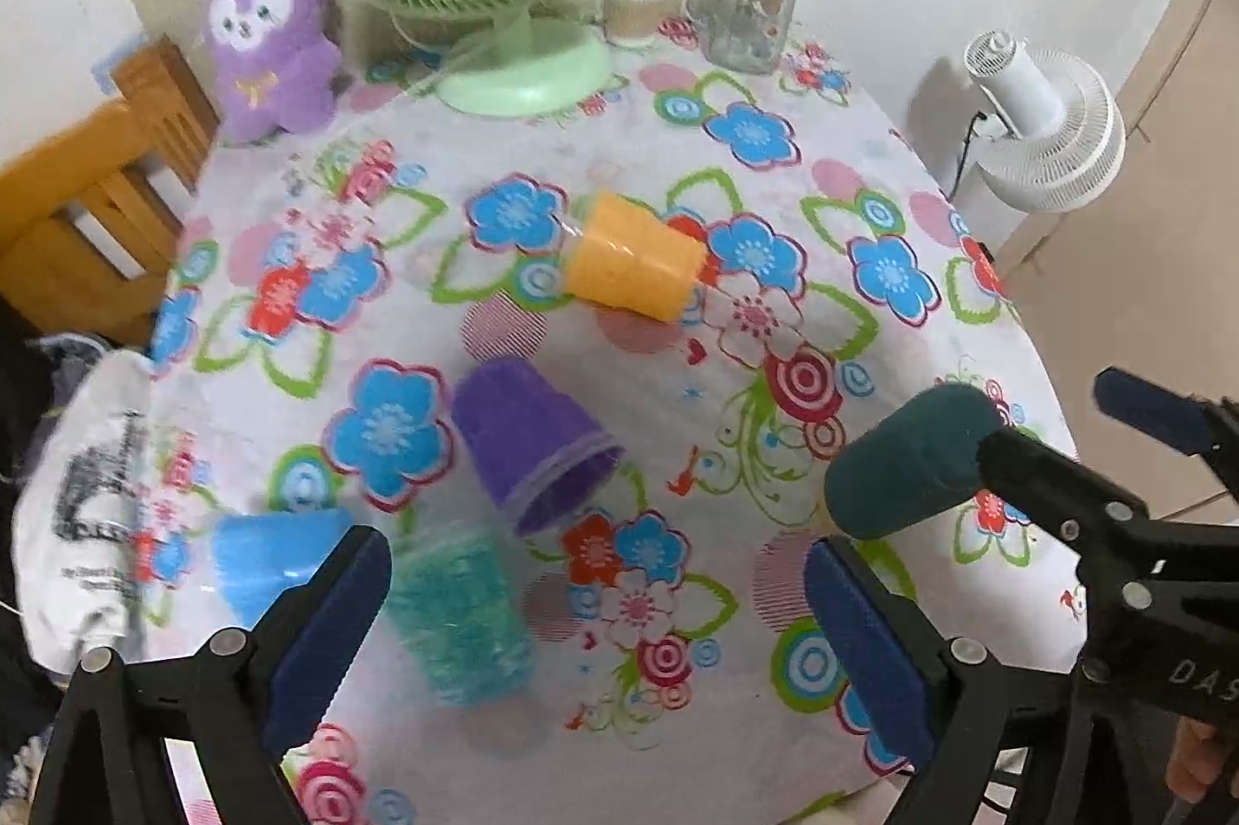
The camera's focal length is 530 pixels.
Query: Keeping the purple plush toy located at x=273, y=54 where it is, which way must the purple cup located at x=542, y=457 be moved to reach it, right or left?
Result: left
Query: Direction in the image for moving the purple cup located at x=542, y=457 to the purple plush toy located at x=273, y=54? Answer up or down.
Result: up
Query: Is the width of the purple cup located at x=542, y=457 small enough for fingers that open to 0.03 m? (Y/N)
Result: N
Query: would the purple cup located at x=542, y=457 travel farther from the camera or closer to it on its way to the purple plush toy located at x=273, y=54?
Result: farther
